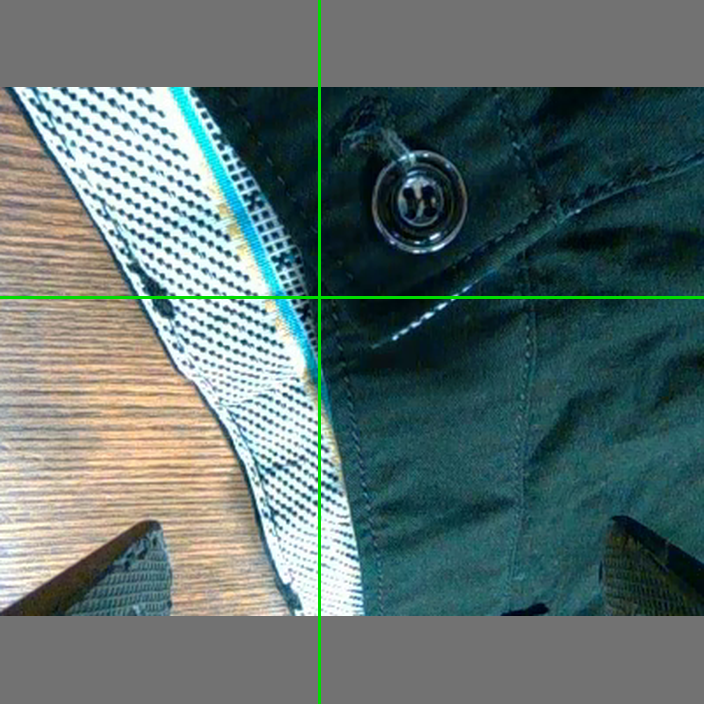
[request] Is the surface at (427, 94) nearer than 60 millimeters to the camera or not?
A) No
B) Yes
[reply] A)
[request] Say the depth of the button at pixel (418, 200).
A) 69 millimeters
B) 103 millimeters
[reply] B)
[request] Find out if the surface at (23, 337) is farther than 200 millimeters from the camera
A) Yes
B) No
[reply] B)
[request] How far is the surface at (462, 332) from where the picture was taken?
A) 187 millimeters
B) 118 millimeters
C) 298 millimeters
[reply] B)
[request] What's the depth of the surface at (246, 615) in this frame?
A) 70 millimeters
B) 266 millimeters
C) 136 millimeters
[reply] C)
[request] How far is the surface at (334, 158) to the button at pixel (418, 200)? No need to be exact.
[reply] 17 millimeters
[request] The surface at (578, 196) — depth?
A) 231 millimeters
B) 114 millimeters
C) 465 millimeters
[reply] B)
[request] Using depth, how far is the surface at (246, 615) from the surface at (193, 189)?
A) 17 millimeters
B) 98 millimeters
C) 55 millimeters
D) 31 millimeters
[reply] B)
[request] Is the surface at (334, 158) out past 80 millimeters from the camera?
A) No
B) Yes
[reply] B)
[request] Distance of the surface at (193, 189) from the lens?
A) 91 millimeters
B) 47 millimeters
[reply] A)
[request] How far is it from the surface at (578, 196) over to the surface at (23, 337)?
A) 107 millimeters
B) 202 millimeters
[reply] A)
